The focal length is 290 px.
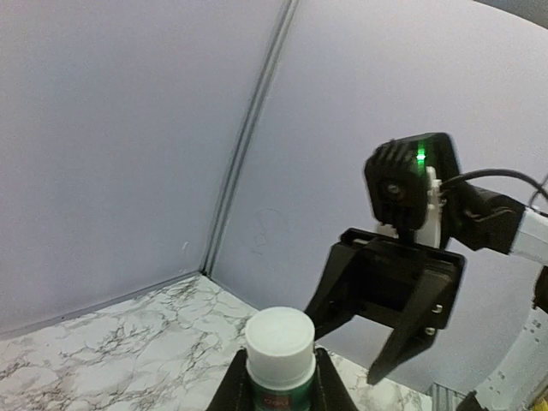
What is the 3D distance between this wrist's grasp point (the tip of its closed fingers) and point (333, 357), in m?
0.610

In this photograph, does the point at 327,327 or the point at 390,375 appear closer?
the point at 327,327

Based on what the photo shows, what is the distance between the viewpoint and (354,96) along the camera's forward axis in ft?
2.078

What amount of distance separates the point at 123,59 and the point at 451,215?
52.3 cm

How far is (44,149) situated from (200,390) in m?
0.468

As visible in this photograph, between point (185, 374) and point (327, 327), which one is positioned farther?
point (185, 374)

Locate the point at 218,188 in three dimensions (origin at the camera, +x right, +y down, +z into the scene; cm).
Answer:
(-16.6, -6.2, 78.2)

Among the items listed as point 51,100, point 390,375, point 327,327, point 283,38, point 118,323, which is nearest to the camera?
point 327,327

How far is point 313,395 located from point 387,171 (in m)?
0.119

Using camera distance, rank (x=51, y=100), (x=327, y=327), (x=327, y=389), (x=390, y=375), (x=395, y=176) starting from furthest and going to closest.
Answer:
(x=390, y=375) > (x=51, y=100) > (x=327, y=327) > (x=395, y=176) > (x=327, y=389)

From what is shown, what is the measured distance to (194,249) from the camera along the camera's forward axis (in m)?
0.782

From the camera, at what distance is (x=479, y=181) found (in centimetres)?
52.0

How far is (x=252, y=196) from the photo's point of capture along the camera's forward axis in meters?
0.782

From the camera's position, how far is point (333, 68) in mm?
650

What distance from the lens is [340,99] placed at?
65.1 centimetres

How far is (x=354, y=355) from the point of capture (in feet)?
2.097

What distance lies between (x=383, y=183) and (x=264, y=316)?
0.383 ft

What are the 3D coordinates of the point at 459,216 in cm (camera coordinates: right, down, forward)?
(16.9, 0.5, 23.7)

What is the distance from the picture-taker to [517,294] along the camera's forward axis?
0.491 m

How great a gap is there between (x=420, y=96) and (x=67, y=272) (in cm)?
82.3

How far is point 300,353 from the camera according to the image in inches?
2.48

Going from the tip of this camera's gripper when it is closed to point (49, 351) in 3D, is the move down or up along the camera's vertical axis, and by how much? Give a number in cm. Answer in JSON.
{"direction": "down", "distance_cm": 18.7}

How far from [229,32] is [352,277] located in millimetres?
607

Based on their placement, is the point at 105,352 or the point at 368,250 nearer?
the point at 368,250

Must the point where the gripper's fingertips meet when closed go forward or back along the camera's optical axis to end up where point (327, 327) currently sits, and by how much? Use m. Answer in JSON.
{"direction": "forward", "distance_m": 0.105}

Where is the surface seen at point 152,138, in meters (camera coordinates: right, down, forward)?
(-0.251, -0.145, 0.526)

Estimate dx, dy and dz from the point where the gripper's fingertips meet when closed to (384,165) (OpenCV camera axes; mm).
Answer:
(56, -78, 57)
